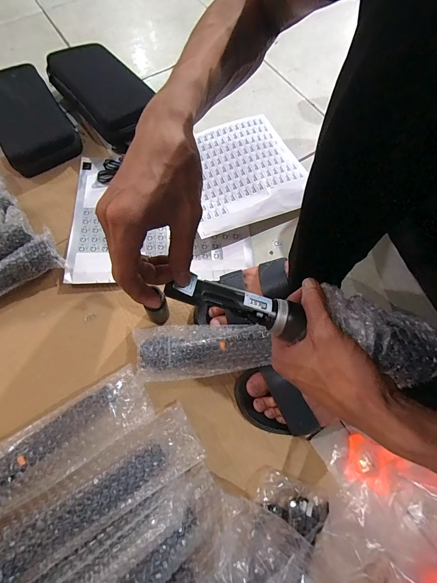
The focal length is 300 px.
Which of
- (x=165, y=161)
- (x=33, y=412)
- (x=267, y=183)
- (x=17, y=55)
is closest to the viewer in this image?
(x=165, y=161)

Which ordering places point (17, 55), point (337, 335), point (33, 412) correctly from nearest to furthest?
point (337, 335) → point (33, 412) → point (17, 55)

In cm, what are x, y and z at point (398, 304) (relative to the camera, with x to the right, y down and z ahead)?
(30.5, 1.8, 53.4)

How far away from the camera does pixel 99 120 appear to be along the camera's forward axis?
549mm

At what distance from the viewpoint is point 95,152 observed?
579 mm

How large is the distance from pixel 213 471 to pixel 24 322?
362 millimetres

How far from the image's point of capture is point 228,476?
43.4 centimetres

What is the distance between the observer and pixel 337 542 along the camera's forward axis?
0.36 metres

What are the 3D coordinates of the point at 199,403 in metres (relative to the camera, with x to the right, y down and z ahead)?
(-0.030, 0.163, 0.462)

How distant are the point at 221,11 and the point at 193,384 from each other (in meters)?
0.45

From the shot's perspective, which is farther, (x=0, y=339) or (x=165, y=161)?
(x=0, y=339)

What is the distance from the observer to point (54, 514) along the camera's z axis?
0.37m

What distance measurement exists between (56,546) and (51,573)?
2.3 cm

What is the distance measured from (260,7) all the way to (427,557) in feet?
2.08

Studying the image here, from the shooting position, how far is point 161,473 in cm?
39.6

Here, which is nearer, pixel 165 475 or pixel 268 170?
pixel 165 475

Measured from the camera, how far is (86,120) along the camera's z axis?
1.874ft

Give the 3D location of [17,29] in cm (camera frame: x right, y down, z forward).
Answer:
(-51.8, -67.6, 68.2)

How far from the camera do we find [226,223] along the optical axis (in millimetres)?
529

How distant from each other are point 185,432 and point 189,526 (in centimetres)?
9.7

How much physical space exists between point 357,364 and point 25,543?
41.4 cm

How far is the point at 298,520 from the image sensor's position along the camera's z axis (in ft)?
1.30
